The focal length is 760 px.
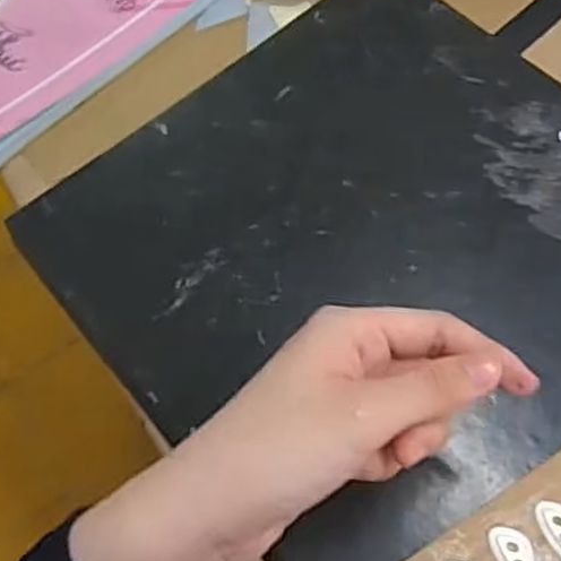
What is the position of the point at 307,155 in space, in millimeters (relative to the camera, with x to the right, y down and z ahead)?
(16, -74, 446)

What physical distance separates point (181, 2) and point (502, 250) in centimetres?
27.9

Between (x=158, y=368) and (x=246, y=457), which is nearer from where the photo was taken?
(x=246, y=457)

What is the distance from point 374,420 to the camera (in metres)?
0.268

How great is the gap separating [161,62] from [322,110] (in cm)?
12.4

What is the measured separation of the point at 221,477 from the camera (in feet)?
0.869

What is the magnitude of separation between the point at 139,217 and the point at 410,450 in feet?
0.718

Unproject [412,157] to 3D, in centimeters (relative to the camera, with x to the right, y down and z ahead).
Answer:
(7.8, -7.3, 44.0)

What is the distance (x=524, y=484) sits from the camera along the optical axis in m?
0.359

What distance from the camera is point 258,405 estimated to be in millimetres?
279

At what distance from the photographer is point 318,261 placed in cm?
41.6

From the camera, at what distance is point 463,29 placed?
0.481 metres

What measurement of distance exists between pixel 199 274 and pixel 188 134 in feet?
0.306

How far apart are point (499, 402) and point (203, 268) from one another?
0.168 meters

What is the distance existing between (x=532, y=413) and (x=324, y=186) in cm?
16.6

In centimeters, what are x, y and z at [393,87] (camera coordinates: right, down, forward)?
(7.1, -12.2, 46.7)

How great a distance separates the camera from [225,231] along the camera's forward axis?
0.429m

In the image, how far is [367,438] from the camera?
0.886 ft

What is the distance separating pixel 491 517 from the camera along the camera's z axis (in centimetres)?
35.5
